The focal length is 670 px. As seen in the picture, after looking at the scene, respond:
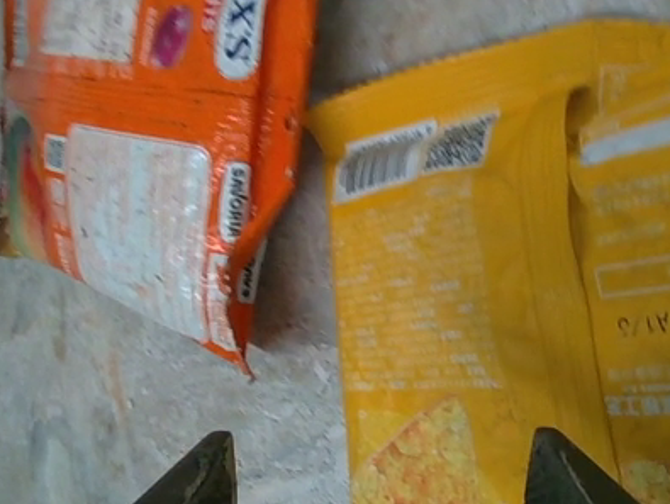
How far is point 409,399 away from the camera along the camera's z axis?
0.142m

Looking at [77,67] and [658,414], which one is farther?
[77,67]

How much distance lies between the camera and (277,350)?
0.195 meters

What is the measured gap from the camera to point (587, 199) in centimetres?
11.0

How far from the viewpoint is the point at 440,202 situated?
0.136m

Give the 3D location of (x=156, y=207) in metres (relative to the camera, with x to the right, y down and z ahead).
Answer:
(-0.051, -0.013, 0.192)

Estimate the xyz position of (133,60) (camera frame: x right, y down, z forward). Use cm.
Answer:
(-5.8, -5.5, 19.2)

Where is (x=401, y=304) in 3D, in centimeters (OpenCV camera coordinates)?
(1.4, 1.1, 14.4)

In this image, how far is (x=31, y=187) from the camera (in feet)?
0.768

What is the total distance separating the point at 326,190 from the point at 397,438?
0.211 feet

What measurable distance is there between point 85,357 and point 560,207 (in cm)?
20.9

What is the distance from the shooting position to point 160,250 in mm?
193

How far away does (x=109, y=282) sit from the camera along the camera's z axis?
216 millimetres

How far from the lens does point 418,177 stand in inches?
5.65

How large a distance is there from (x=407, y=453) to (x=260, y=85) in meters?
0.098

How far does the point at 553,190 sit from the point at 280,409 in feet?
0.366

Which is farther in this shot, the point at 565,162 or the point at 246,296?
the point at 246,296

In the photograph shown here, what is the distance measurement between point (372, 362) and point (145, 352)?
116 millimetres

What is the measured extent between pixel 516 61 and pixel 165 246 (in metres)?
0.110

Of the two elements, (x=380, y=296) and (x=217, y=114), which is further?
(x=217, y=114)

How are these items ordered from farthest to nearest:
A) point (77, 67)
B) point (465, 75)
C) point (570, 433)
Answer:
point (77, 67) → point (465, 75) → point (570, 433)

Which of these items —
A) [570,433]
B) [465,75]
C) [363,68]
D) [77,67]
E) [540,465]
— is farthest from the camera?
[77,67]

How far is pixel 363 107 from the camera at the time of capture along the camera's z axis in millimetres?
162
